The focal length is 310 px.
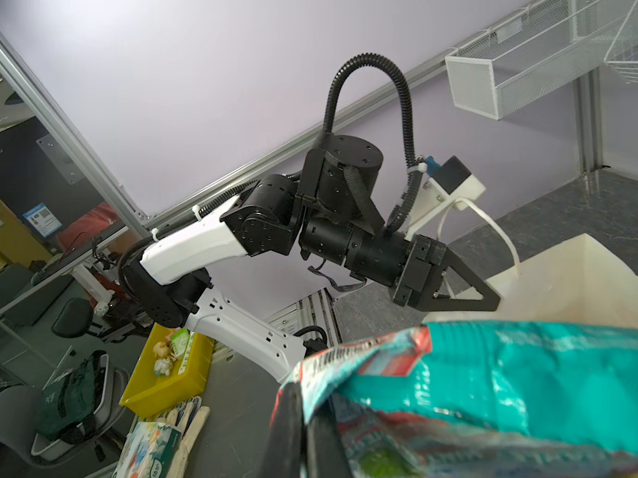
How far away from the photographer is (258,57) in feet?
1.958

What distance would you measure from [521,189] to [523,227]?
0.129 m

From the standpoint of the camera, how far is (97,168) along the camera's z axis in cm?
62.3

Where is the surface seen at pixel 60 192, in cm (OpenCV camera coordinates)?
(-63.1, -10.6, 71.9)

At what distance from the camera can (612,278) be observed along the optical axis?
29.4 centimetres

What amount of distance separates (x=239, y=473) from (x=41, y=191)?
28.46 inches

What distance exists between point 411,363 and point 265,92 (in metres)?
0.642

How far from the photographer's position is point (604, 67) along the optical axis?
0.677 m

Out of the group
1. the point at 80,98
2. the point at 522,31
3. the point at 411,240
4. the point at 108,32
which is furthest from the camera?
the point at 522,31

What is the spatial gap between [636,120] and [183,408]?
1.155m

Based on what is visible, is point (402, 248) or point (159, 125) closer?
point (402, 248)

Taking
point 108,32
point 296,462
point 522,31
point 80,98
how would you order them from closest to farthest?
point 296,462, point 108,32, point 80,98, point 522,31

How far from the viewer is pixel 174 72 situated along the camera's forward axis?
0.587m

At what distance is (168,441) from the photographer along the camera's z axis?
640mm

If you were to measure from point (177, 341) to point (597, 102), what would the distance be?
47.03 inches

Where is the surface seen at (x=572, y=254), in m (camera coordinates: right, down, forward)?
(0.242, 0.013, 0.315)

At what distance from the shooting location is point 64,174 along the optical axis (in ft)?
2.358

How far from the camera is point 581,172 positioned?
32.14 inches

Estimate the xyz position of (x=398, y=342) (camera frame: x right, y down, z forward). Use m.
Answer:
(0.021, 0.025, 0.086)

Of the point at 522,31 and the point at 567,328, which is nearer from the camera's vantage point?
the point at 567,328

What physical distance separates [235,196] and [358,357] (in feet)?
1.089

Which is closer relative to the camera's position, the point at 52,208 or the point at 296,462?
the point at 296,462

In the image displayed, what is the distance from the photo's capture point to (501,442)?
7.8cm
